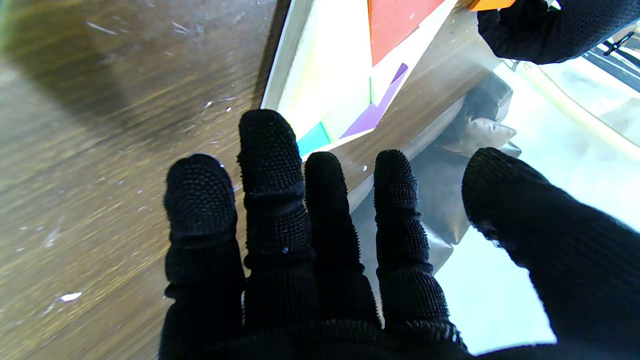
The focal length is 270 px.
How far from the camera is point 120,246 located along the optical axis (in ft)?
0.48

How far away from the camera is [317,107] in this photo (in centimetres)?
17.8

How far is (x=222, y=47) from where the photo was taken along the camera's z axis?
107mm

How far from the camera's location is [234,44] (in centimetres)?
11.0

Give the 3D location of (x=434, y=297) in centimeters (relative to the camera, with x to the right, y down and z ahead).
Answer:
(4.0, 4.4, 10.1)

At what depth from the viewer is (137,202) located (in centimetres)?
13.2

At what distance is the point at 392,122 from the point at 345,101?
0.657ft

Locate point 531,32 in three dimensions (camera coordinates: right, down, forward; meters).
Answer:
(0.203, -0.144, 0.267)

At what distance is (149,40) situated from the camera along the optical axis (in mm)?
86

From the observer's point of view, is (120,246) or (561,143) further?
(561,143)

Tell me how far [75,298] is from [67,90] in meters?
0.13

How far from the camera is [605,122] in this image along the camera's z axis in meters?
0.86

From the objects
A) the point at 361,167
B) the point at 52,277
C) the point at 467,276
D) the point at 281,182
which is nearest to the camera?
the point at 281,182

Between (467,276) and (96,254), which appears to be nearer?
(96,254)

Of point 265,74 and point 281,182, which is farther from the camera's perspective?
point 265,74

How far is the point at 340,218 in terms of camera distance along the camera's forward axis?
111mm

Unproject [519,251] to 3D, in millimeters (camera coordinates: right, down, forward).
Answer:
(47, 18, 66)

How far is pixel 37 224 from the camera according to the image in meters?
0.10

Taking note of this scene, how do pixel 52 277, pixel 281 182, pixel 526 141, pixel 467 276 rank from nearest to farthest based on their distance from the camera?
pixel 281 182 → pixel 52 277 → pixel 467 276 → pixel 526 141

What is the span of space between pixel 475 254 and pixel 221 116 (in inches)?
23.35

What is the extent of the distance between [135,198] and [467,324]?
0.58 m

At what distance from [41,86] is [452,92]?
62.2cm

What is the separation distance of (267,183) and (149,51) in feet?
0.20
